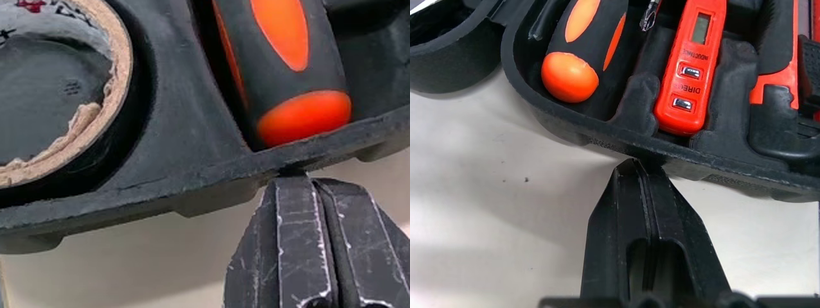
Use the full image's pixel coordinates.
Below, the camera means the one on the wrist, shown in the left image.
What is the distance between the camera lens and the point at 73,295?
0.127 m

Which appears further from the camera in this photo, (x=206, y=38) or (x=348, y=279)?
(x=206, y=38)

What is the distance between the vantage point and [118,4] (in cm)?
12.8

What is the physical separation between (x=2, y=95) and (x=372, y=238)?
0.096m

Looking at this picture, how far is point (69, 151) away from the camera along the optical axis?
108 mm

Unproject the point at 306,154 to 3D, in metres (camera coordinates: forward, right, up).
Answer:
(0.100, 0.020, 0.000)

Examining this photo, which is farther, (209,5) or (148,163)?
(209,5)

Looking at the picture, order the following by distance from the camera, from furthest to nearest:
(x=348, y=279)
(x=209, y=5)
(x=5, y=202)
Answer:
(x=209, y=5)
(x=5, y=202)
(x=348, y=279)

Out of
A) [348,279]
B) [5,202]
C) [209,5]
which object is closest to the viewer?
[348,279]

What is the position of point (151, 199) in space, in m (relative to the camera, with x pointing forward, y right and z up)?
(0.100, -0.010, -0.009)

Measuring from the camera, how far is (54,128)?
0.400 feet

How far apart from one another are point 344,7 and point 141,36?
5.2 cm

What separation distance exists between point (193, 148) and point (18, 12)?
5.6 cm

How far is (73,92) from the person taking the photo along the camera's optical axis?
12.5 centimetres

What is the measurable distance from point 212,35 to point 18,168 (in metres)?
0.056

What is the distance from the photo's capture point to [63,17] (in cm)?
12.9

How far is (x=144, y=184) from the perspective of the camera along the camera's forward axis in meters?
0.101

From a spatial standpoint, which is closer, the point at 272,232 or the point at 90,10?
the point at 272,232

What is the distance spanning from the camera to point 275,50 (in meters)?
0.116

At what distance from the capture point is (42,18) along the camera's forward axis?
5.13 inches

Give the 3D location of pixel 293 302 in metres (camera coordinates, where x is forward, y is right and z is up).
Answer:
(0.062, 0.011, -0.018)

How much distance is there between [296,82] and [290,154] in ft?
0.068
